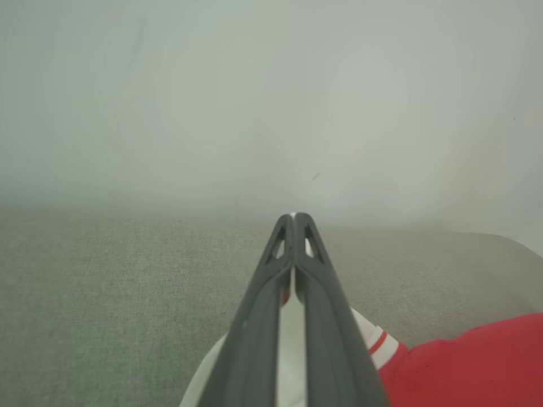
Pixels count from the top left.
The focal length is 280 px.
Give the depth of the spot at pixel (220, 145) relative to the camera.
approx. 39 centimetres
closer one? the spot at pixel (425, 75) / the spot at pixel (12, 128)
the spot at pixel (12, 128)
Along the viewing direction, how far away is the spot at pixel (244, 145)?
approx. 40 centimetres
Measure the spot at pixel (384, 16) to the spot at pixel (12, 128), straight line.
approx. 46 centimetres
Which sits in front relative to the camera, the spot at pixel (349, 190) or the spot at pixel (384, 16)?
the spot at pixel (384, 16)
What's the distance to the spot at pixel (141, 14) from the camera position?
approx. 29 centimetres
